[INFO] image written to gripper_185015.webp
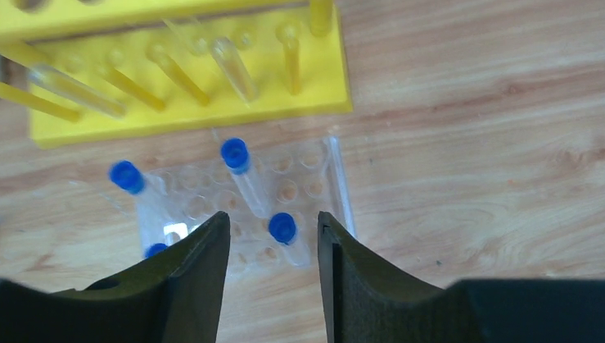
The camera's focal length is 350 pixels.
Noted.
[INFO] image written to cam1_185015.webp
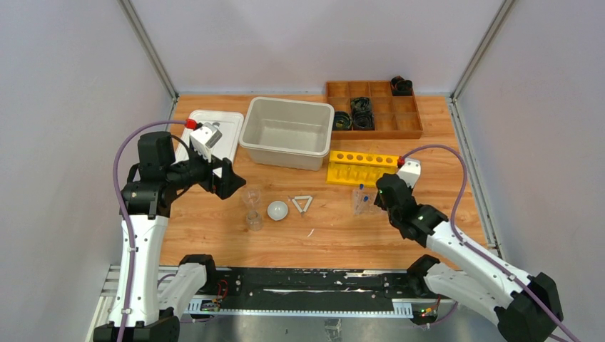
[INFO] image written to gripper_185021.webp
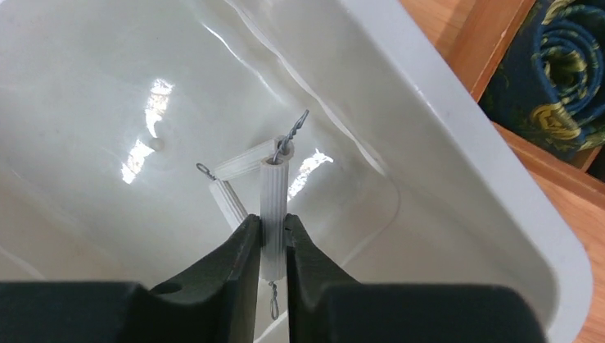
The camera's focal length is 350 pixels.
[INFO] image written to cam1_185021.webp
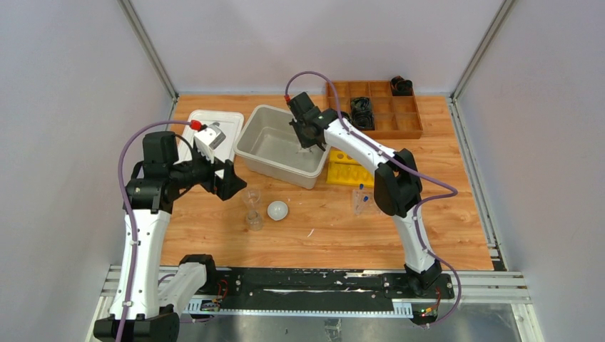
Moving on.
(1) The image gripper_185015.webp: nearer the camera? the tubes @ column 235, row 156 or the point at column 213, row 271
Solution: point at column 213, row 271
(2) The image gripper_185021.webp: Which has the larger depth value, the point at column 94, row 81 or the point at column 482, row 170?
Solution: point at column 94, row 81
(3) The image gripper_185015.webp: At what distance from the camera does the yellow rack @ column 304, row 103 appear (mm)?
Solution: 242
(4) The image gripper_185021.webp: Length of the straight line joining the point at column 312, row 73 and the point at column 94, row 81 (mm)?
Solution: 133
